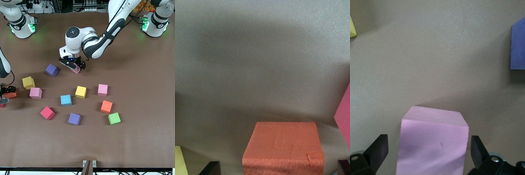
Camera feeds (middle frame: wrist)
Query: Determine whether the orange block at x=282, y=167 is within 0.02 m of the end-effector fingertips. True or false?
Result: False
